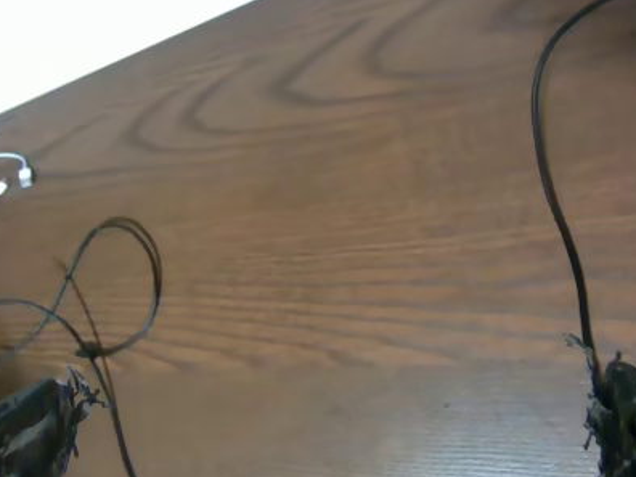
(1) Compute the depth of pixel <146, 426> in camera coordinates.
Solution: Approximately 50cm
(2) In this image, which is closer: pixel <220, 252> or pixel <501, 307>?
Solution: Pixel <501, 307>
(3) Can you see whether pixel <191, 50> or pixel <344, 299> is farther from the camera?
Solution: Pixel <191, 50>
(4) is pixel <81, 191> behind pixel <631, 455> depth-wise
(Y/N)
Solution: Y
